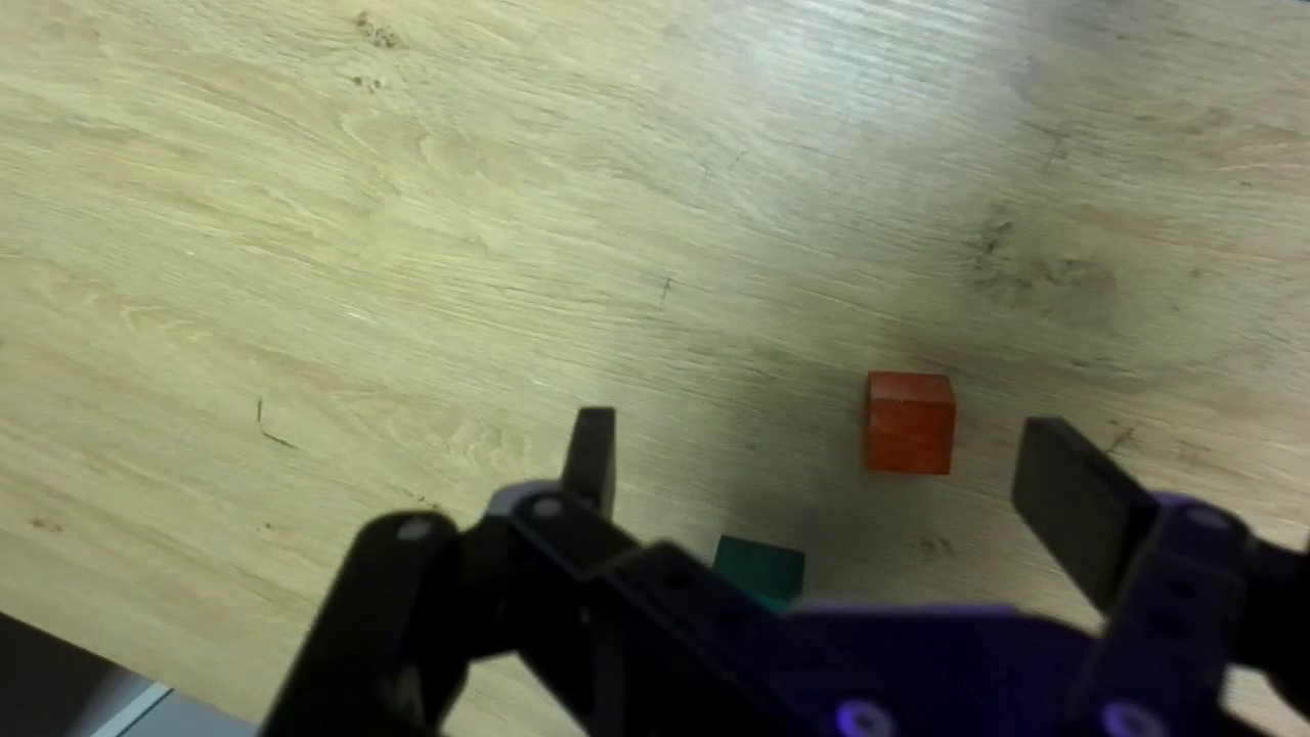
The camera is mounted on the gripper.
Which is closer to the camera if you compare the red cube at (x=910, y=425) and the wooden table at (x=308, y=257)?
The red cube is closer.

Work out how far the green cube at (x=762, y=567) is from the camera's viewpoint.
Looks like 0.414 meters.

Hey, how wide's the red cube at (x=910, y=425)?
Maybe 0.041 meters.

